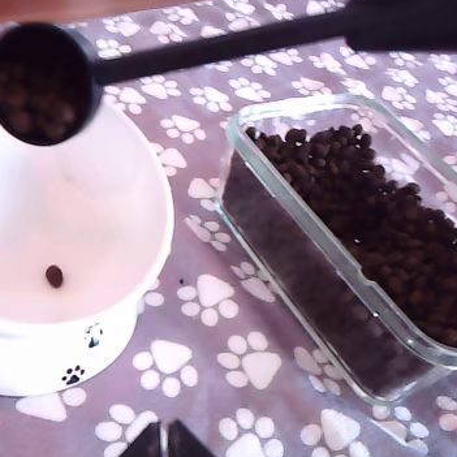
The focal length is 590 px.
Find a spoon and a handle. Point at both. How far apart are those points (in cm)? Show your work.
Spoon: pixel (47, 77), depth ≈ 22.8 cm
Handle: pixel (307, 30), depth ≈ 21.6 cm
Offset across the image ≈ 9.8 cm
Depth offset = 22.8 − 21.6 = 1.2 cm
Straight-line distance = √(offset across the image² + depth offset²) = √(9.8² + 1.2²) = 9.9 cm
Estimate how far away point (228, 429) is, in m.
0.280
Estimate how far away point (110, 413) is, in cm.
27.2
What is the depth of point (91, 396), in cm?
27.6
